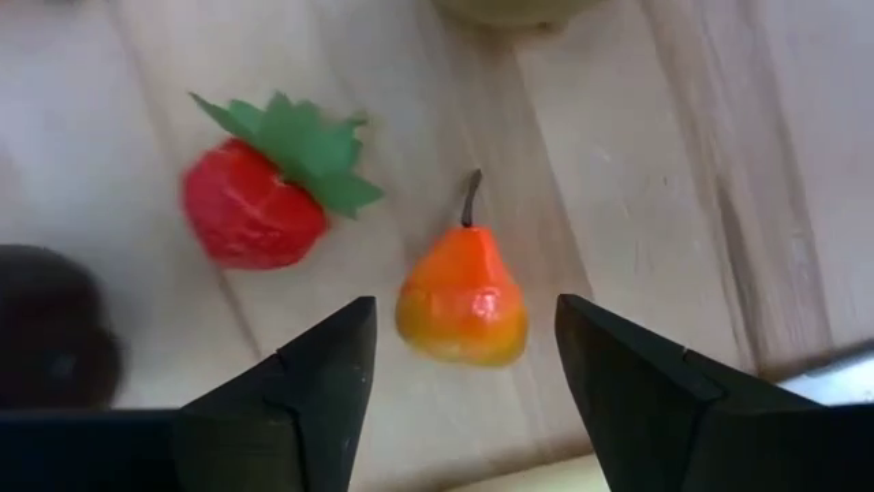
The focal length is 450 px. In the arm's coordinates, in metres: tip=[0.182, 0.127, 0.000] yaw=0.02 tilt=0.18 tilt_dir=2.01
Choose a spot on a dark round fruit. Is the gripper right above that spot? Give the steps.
Dark round fruit: pixel (47, 342)
Spot straight below the gripper: (478, 319)
Gap right in the picture ≈ -0.094 m
Gap up in the picture ≈ -0.001 m
Picture right, in the arm's axes = (cos(yaw), sin(yaw)) = (cos(0.02), sin(0.02)) = (1.000, 0.020)
Picture up, in the arm's axes = (-sin(yaw), cos(yaw)) = (-0.020, 1.000)
Move = gap right · picture right + gap up · picture up = -0.094 · (1.000, 0.020) + (-0.001) · (-0.020, 1.000) = (-0.094, -0.003) m
Target = tip + move = (0.182, 0.127) + (-0.094, -0.003) = (0.088, 0.124) m
Distance to move = √((-0.094)² + (-0.003)²) = 0.094 m
Lined up (within 0.02 m)? 0.094 ≥ 0.02, so no
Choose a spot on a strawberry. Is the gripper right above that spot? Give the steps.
Strawberry: pixel (260, 207)
Spot straight below the gripper: (478, 319)
Gap right in the picture ≈ -0.045 m
Gap up in the picture ≈ 0.029 m
Picture right, in the arm's axes = (cos(yaw), sin(yaw)) = (cos(0.02), sin(0.02)) = (1.000, 0.020)
Picture up, in the arm's axes = (-sin(yaw), cos(yaw)) = (-0.020, 1.000)
Move = gap right · picture right + gap up · picture up = -0.045 · (1.000, 0.020) + 0.029 · (-0.020, 1.000) = (-0.046, 0.028) m
Target = tip + move = (0.182, 0.127) + (-0.046, 0.028) = (0.136, 0.155) m
Distance to move = √((-0.046)² + 0.028²) = 0.054 m
Lined up (within 0.02 m)? 0.054 ≥ 0.02, so no
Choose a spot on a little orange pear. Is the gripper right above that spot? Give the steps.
Little orange pear: pixel (463, 304)
Spot straight below the gripper: (478, 319)
Gap right in the picture ≈ -0.004 m
Gap up in the picture ≈ 0.009 m
Picture right, in the arm's axes = (cos(yaw), sin(yaw)) = (cos(0.02), sin(0.02)) = (1.000, 0.020)
Picture up, in the arm's axes = (-sin(yaw), cos(yaw)) = (-0.020, 1.000)
Move = gap right · picture right + gap up · picture up = -0.004 · (1.000, 0.020) + 0.009 · (-0.020, 1.000) = (-0.004, 0.009) m
Target = tip + move = (0.182, 0.127) + (-0.004, 0.009) = (0.178, 0.136) m
Distance to move = √((-0.004)² + 0.009²) = 0.010 m
Lined up (within 0.02 m)? 0.010 < 0.02, so yes
